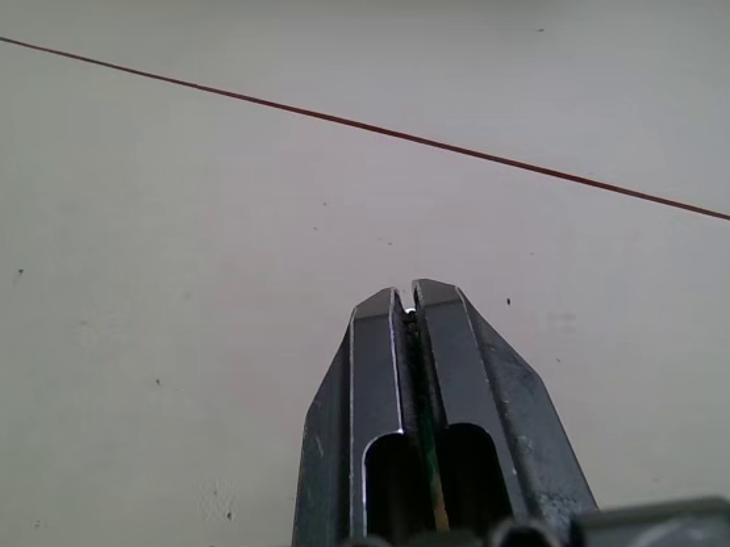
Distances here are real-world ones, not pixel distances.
[INFO] est. distance pixel (424, 514) to pixel (46, 267): 120 millimetres.
[INFO] measured depth of pixel (46, 267): 133 millimetres.
[INFO] distance from pixel (526, 334) to pixel (343, 261): 46 millimetres.
[INFO] est. distance pixel (417, 237) to pixel (213, 270): 51 millimetres.
[INFO] camera range to pixel (213, 270): 128 millimetres.
